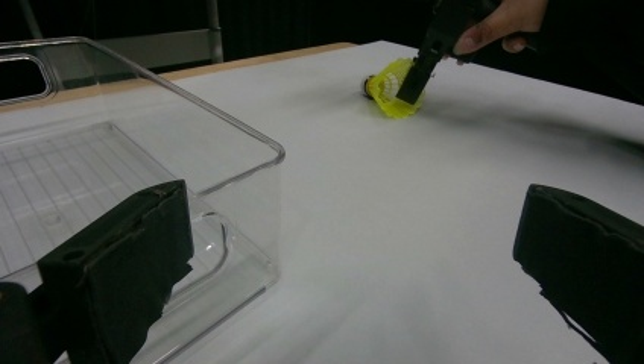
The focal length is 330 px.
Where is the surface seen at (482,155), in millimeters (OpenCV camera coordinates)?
(153, -26, 314)

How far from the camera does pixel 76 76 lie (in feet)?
0.947

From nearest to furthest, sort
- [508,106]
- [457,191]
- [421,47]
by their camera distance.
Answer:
[457,191] → [421,47] → [508,106]

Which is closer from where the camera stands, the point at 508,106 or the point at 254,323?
the point at 254,323

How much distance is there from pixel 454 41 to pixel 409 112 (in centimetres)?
8.9

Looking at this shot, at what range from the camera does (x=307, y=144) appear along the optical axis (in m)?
0.305

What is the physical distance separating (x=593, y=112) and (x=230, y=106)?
1.531ft

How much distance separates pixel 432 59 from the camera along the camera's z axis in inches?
12.74

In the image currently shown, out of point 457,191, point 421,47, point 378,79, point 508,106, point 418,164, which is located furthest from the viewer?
point 508,106

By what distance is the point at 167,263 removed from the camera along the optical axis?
7.6 centimetres

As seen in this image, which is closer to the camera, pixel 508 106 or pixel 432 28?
pixel 432 28

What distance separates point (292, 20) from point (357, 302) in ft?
4.578

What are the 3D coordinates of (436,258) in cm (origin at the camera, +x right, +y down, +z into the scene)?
(7.0, 4.7, 20.2)

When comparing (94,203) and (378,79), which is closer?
(94,203)

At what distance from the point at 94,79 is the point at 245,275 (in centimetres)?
26.3

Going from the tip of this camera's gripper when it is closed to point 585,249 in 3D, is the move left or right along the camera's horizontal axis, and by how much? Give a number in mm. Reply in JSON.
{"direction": "right", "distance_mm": 46}

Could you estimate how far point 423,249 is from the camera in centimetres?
20.8

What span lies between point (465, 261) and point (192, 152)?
183mm

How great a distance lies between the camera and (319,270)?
0.188 meters

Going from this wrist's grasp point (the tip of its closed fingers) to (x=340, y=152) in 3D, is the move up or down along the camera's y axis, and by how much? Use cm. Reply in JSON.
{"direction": "up", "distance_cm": 3.4}

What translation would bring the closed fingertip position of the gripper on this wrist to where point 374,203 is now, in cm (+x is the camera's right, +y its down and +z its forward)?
(2.9, 0.8, 12.8)

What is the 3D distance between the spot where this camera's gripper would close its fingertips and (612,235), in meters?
0.069

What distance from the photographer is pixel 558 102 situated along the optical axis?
1.492ft

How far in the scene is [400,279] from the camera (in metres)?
0.187

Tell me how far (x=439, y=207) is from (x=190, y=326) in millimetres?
182

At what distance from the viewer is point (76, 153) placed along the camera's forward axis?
267mm

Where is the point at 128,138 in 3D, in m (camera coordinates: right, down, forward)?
(-0.172, -0.039, 0.290)
